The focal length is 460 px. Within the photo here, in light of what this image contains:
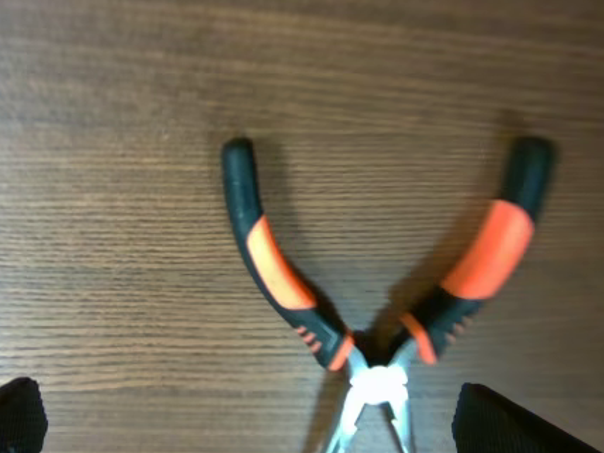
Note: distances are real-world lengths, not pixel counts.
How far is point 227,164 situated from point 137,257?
49 mm

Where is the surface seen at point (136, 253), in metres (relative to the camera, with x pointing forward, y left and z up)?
(0.161, 0.060, -0.010)

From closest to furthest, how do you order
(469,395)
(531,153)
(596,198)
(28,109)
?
(469,395), (28,109), (531,153), (596,198)

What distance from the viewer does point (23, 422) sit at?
0.264 ft

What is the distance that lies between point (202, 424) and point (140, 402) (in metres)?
0.027

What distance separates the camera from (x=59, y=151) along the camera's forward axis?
0.147m

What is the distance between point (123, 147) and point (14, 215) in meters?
0.045

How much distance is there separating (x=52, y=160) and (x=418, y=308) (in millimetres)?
145

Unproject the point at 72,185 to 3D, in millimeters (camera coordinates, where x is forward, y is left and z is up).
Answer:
(150, 79, 14)

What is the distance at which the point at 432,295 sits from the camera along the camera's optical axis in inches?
7.15

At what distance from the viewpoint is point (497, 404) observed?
0.278 ft

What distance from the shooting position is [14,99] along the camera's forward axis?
14.1 cm

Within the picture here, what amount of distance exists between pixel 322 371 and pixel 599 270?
0.401 feet

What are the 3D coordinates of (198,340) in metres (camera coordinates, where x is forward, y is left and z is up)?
(0.174, 0.040, -0.044)

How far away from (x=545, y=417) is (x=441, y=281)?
88 millimetres

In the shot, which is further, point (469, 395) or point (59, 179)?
point (59, 179)

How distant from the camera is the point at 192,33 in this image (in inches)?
5.84

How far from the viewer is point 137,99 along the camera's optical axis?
14.9 centimetres

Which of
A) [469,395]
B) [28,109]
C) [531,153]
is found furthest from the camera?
[531,153]

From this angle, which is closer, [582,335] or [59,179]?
[59,179]

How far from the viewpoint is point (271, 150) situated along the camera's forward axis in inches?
6.41

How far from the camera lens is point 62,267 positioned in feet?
0.512

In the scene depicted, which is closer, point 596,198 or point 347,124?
point 347,124
